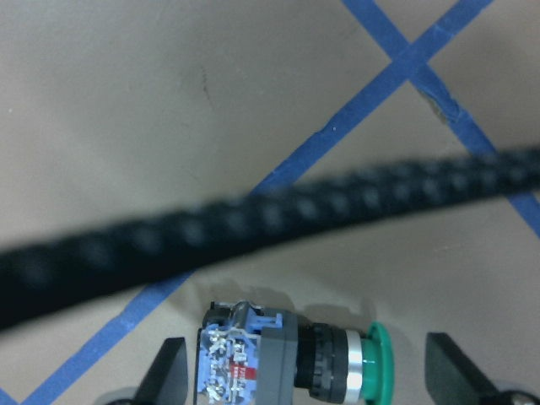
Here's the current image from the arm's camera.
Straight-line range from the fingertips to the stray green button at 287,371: 12 mm.
